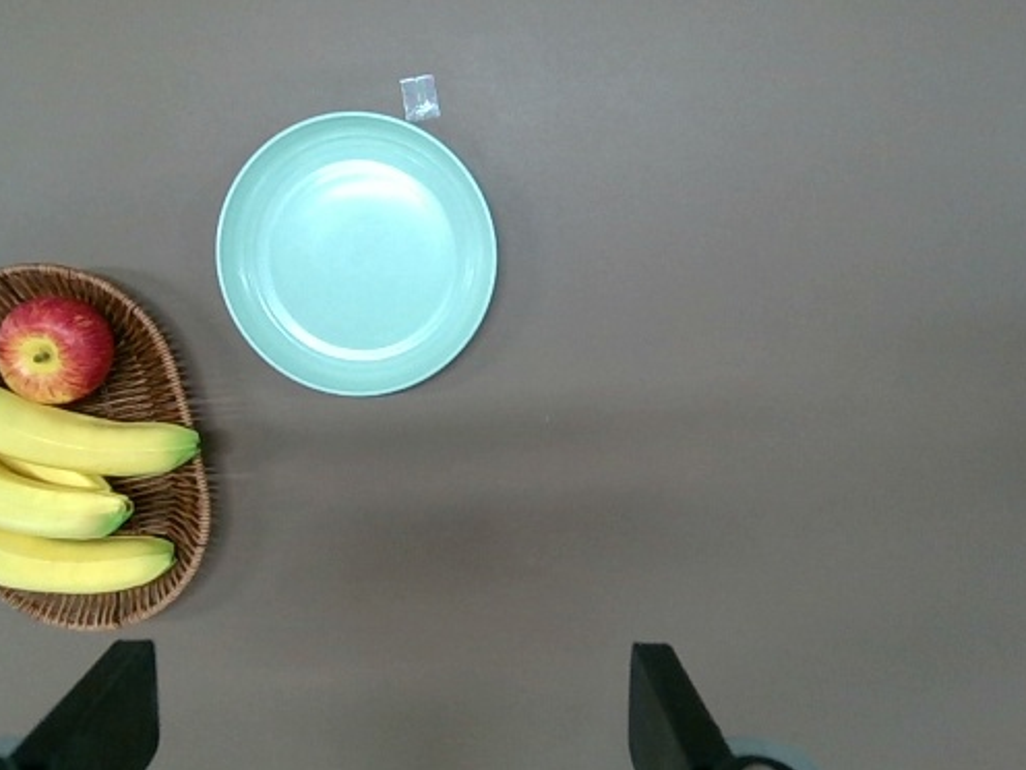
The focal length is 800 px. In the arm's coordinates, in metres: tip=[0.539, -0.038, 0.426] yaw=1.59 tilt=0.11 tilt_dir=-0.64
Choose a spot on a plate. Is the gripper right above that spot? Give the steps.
Plate: at (354, 234)
Spot straight below the gripper: (472, 338)
Offset right in the image: about -0.084 m
Offset up in the image: about 0.077 m
Image right, in the arm's axes = (cos(yaw), sin(yaw)) = (cos(1.59), sin(1.59)) = (-0.019, 1.000)
Image up, in the arm's axes = (-sin(yaw), cos(yaw)) = (-1.000, -0.019)
Move = offset right * image right + offset up * image up = -0.084 * (-0.019, 1.000) + 0.077 * (-1.000, -0.019) = (-0.075, -0.085) m
New position = tip + move = (0.539, -0.038) + (-0.075, -0.085) = (0.464, -0.123) m
Length of the move = sqrt((-0.075)^2 + (-0.085)^2) = 0.113 m
Lined up (within 0.02 m)? 0.113 >= 0.02, so no
